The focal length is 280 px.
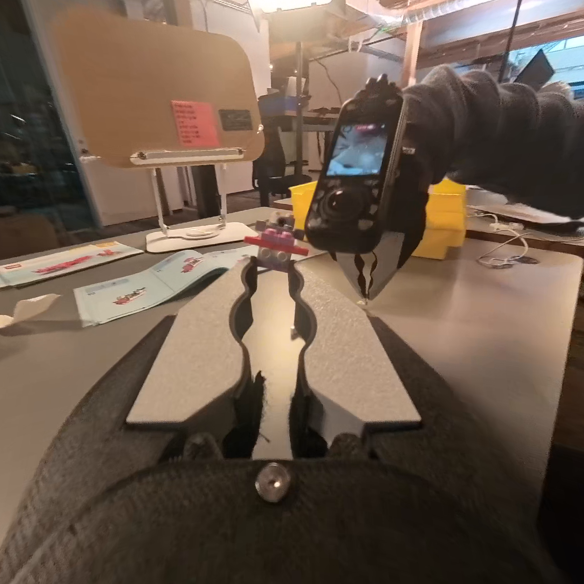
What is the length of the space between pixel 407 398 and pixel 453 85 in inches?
10.89

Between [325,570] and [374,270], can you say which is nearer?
[325,570]

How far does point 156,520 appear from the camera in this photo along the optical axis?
0.146 ft

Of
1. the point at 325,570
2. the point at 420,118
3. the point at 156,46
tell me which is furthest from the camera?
the point at 156,46

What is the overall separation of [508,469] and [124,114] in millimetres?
647

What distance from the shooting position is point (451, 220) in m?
0.429

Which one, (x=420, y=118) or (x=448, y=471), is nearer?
(x=448, y=471)

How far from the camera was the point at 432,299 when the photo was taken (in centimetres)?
35.1

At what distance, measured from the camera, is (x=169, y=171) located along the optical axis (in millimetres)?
3953

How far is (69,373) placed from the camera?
23.6 centimetres

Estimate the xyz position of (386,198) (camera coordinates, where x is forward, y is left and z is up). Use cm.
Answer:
(16.1, -5.2, 5.3)

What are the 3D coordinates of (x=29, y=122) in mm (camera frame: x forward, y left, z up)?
(2998, 2963, 1921)

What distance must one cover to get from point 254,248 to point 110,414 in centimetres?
48.2

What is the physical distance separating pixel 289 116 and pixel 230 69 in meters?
1.882

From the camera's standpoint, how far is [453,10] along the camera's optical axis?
14.537 ft

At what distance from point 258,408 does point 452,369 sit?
163 millimetres

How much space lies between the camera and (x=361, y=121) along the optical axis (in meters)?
0.176

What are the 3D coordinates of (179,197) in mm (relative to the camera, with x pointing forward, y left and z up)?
(4218, 1742, 1465)

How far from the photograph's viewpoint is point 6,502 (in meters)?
0.148

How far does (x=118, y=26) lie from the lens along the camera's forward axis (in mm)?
448

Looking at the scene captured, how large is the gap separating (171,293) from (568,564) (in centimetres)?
43.3

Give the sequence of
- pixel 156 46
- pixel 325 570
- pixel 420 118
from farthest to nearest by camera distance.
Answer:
pixel 156 46
pixel 420 118
pixel 325 570

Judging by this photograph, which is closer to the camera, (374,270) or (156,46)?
(374,270)
